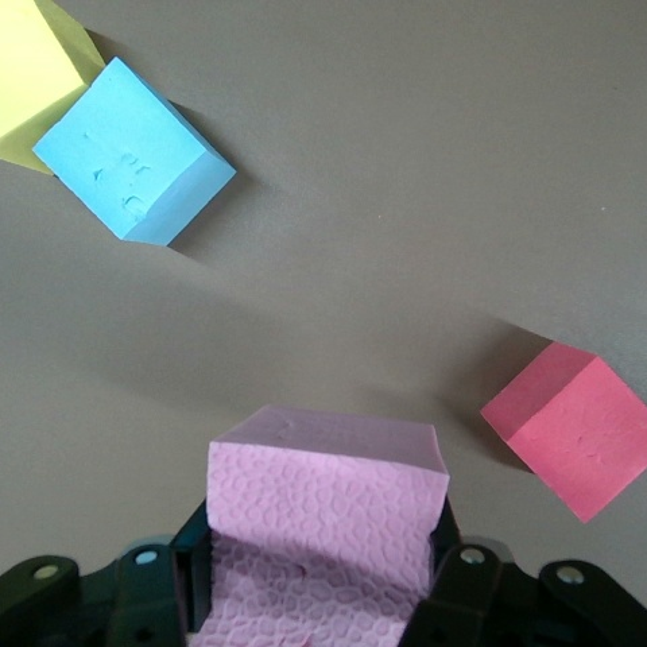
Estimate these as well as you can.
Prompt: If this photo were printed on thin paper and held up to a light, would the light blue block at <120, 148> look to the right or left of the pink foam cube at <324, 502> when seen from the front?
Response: left

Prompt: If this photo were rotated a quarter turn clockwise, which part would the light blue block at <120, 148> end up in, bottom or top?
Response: top

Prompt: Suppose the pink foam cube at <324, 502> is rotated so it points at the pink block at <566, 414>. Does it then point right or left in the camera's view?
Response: right

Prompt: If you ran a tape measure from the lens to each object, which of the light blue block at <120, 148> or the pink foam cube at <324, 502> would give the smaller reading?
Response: the pink foam cube

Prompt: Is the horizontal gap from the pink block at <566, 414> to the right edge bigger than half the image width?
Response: no

